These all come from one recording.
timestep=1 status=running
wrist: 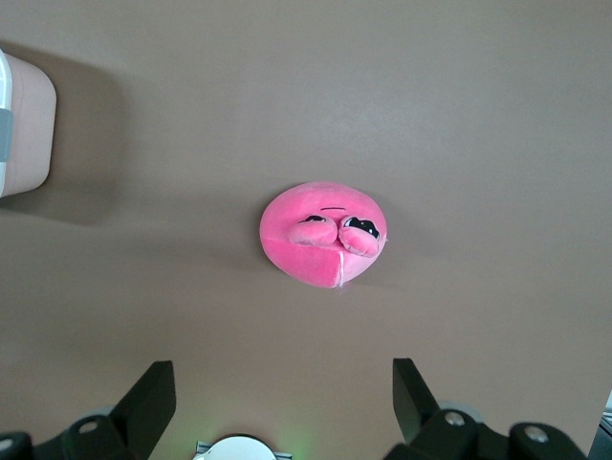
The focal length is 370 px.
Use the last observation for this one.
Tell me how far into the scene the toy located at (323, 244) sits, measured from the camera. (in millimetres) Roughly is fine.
448
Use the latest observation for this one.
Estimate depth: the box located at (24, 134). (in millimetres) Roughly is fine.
543
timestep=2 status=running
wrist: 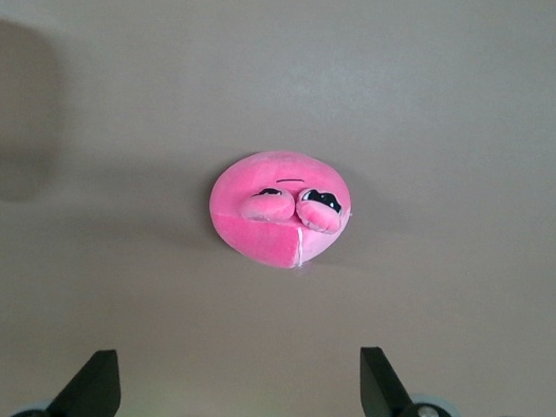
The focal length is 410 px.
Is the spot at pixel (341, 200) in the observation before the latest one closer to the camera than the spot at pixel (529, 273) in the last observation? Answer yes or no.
Yes.
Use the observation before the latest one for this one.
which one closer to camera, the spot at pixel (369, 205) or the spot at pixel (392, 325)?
spot at pixel (369, 205)
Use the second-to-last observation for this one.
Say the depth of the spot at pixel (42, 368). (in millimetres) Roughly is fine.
677
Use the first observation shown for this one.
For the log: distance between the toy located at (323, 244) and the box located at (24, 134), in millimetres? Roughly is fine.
477
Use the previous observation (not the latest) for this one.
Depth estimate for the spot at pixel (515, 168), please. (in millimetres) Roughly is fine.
616
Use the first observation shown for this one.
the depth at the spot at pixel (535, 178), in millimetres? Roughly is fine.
619
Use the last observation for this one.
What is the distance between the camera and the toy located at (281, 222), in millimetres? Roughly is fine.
471
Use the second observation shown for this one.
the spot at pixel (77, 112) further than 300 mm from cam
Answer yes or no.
Yes.
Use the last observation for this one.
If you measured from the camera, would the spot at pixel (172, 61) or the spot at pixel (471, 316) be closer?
spot at pixel (172, 61)
